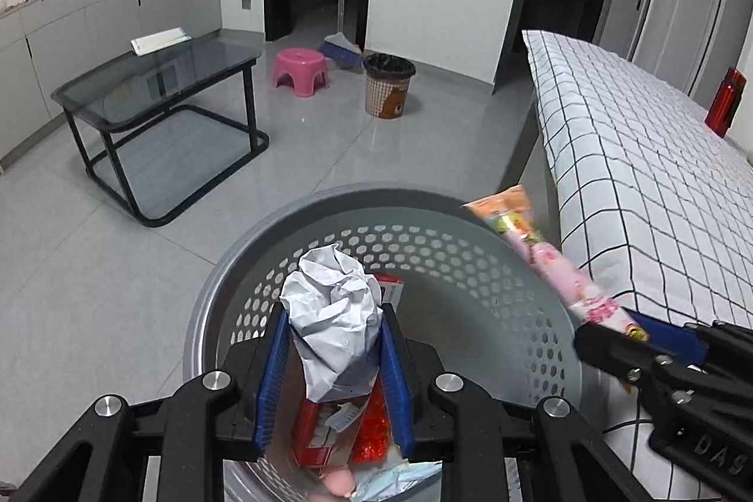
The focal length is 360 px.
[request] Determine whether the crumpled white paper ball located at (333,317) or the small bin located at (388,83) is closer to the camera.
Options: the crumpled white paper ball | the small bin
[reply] the crumpled white paper ball
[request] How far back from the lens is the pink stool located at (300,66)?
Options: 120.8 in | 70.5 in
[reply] 70.5 in
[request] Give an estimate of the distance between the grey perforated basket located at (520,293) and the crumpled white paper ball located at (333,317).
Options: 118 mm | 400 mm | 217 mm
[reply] 217 mm
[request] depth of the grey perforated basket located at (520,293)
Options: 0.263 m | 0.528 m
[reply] 0.263 m
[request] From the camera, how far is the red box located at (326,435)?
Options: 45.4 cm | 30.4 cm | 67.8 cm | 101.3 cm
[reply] 30.4 cm
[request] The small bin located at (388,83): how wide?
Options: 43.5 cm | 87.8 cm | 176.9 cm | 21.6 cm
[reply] 21.6 cm
